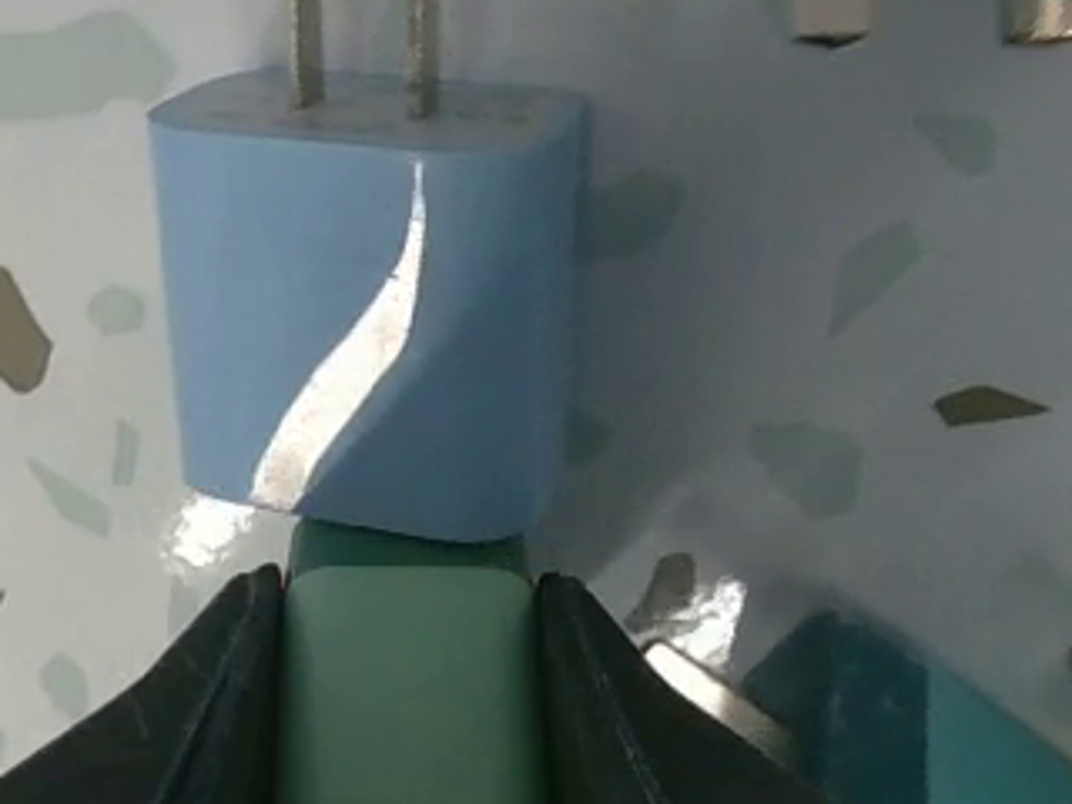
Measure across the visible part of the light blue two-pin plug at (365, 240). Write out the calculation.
True span ≈ 4.1 cm
Edges: (161, 228), (572, 254)
Span in the image = √((572 - 161)² + (254 - 228)²) = 412 px
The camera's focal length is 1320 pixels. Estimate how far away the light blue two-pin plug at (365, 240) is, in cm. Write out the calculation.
Depth = focal length · true span / span in the image = 1320 · 4.1 / 412 = 13.1 cm
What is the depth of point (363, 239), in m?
0.124
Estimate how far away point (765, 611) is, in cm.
16.1
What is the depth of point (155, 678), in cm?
11.0
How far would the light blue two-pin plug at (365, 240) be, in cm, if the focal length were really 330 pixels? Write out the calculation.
Depth = focal length · true span / span in the image = 330 · 4.1 / 412 = 3.3 cm
